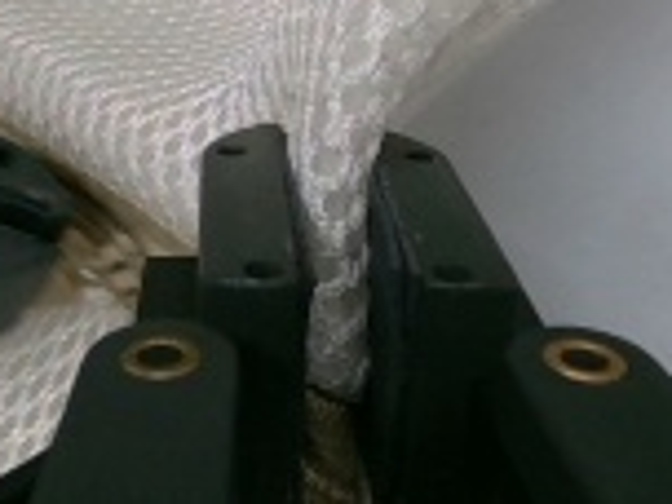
Query: Let me know the depth of the surface at <448, 378>. (in cm) Number only.
Result: 8.1
Query: Estimate the true distance between the surface at <537, 121> and the surface at <271, 254>. (in cm) Number only.
Result: 8.8
Query: For the surface at <2, 210> and the surface at <271, 254>, whose distance to the camera is larger?
Result: surface at <2, 210>
Query: Which is the far one, the surface at <33, 72> or the surface at <276, 68>?
Result: surface at <33, 72>
Query: Is distance camera to the surface at <329, 24> smaller than 8 cm?
Result: No.
